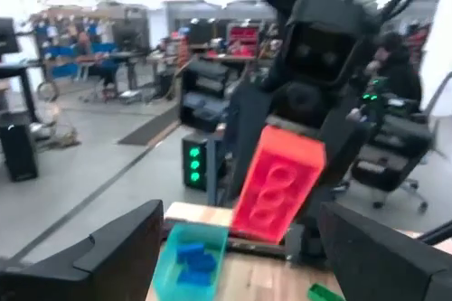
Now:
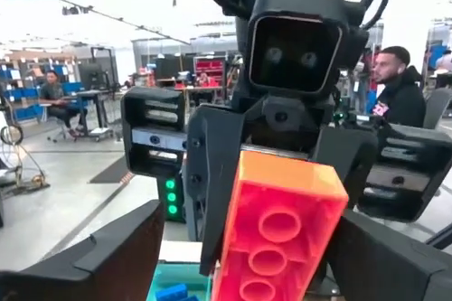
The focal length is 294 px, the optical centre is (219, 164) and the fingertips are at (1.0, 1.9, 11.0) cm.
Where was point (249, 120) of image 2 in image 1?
[276, 99]
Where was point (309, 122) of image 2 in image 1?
[322, 106]
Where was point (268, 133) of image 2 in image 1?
[289, 110]
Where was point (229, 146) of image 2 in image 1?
[257, 117]
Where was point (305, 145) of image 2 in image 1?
[316, 122]
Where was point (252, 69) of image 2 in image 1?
[285, 59]
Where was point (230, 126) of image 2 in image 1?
[261, 102]
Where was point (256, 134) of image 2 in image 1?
[280, 109]
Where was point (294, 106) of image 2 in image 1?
[312, 92]
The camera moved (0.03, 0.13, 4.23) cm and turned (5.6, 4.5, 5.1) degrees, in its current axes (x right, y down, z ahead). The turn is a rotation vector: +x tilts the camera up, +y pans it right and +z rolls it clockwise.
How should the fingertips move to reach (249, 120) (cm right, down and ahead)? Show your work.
Match in image 1: (276, 99)
Lens distortion: small
Corrected for the turn = (276, 99) rotated by (-5.6, -4.5, -5.1) degrees = (247, 125)
Disparity in y = 125 − 120 = 5 px, too small to triangulate
Estimated depth ≈ 15.6 cm
Right of the camera = (x − centre x) × depth / focal length = (249 − 219) × 15.6 / 294 = 1.6 cm
Down from the camera = (y − centre y) × depth / focal length = (120 − 164) × 15.6 / 294 = -2.3 cm
Offset = (right, down, depth) − fingertips = (1.6, -2.3, 15.6) − (1.0, 1.9, 11.0) = (0.6, -4.2, 4.6) cm
Between the fingers? no
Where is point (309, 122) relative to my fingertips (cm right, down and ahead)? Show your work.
Match in image 1: (322, 106)
Lens distortion: small
Corrected for the turn = (322, 106) rotated by (-5.6, -4.5, -5.1) degrees = (291, 129)
Disparity in x = 291 − 309 = -18 px
Pixels from centre = 291 − 219 = 72 px
Depth = (focal length × move right − pixels from centre × move ahead) / disparity = (294 × 0.03 − 72 × 4.23) / (-18) = (8.82 − 304.56) / (-18) = -295.74 / (-18) = 16.4 cm
Right of the camera = (x − centre x) × depth / focal length = (309 − 219) × 16.4 / 294 = 5.0 cm
Down from the camera = (y − centre y) × depth / focal length = (122 − 164) × 16.4 / 294 = -2.3 cm
Offset = (right, down, depth) − fingertips = (5.0, -2.3, 16.4) − (1.0, 1.9, 11.0) = (4.0, -4.2, 5.4) cm
Between the fingers? no
